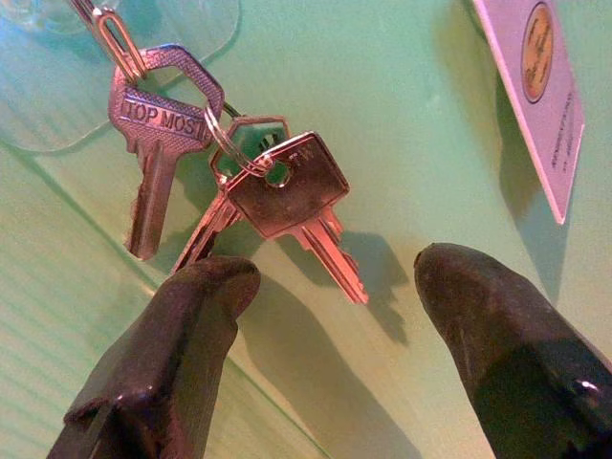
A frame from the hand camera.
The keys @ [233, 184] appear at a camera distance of 9.0 centimetres.
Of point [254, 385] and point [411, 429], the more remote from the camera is point [411, 429].
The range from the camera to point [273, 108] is 10.4 centimetres.
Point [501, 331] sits 6.8 centimetres from the camera.
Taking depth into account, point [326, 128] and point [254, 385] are 8.2 centimetres apart.
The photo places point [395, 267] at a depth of 13.6 centimetres.
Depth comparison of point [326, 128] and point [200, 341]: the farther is point [326, 128].
